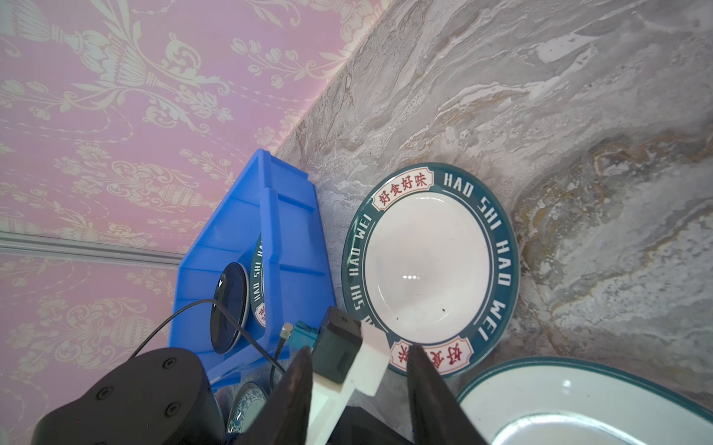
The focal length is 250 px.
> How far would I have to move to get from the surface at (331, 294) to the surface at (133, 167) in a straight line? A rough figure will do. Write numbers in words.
five hundred forty-six millimetres
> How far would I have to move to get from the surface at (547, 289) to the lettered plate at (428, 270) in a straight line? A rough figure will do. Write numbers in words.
ninety millimetres
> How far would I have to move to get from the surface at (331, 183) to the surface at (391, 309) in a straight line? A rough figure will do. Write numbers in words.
one hundred ninety-seven millimetres
